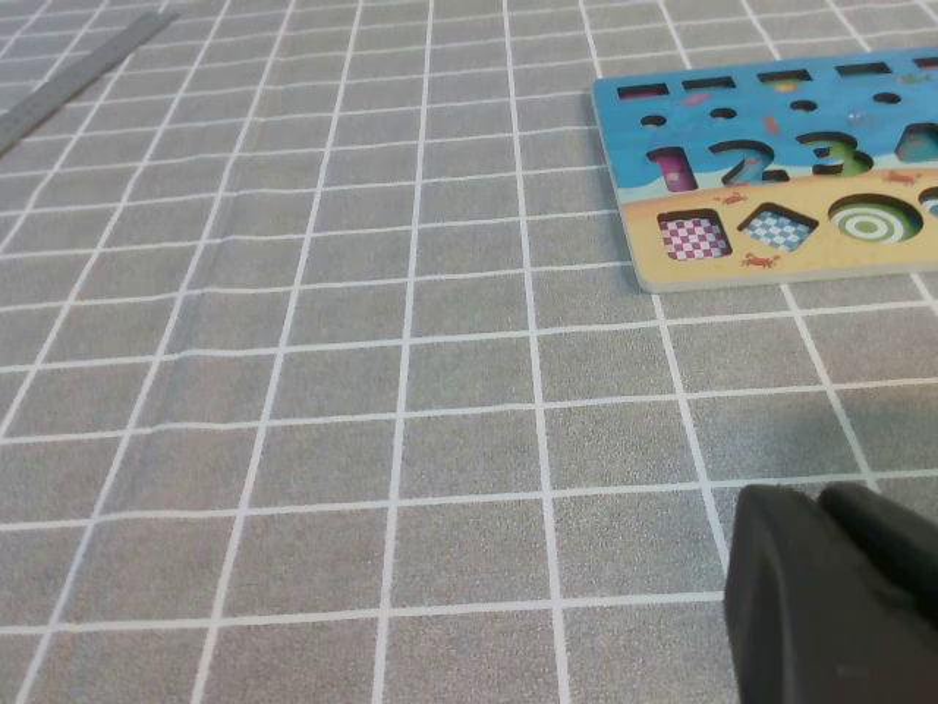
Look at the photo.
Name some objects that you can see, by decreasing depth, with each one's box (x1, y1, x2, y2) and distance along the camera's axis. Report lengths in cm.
1. gray metal strip: [0, 12, 179, 154]; 54.9 cm
2. colorful number puzzle board: [592, 48, 938, 292]; 38.5 cm

